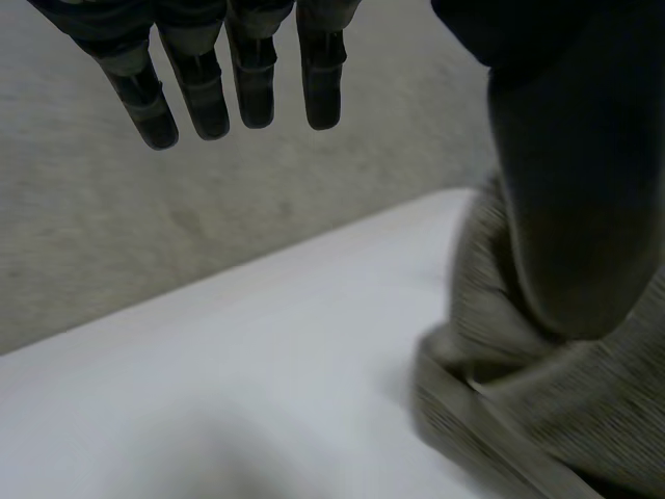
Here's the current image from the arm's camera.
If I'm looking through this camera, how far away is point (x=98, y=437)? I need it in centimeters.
Roughly 32.9 cm
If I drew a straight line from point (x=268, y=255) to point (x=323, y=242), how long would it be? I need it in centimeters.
Roughly 10.4 cm
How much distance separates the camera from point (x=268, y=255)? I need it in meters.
Roughly 0.757 m
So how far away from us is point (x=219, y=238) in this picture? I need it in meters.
Roughly 0.703 m
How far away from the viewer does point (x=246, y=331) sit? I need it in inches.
Roughly 18.1 in
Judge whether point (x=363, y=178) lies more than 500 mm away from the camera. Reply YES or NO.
YES
